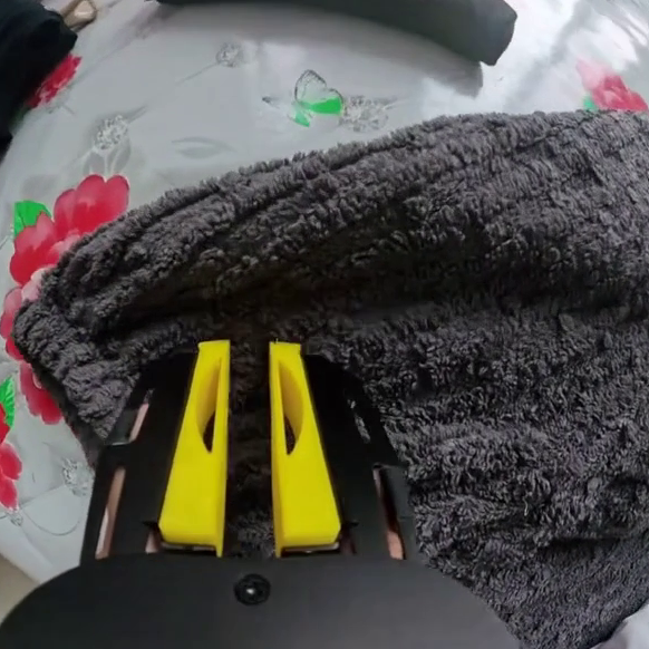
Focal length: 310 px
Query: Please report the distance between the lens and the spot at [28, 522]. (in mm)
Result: The spot at [28, 522] appears at a camera distance of 170 mm.
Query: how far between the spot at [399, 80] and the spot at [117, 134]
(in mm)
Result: The straight-line distance between the spot at [399, 80] and the spot at [117, 134] is 215 mm.
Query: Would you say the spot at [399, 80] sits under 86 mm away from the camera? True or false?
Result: false
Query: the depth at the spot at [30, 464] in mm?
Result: The z-distance from the camera to the spot at [30, 464] is 176 mm.
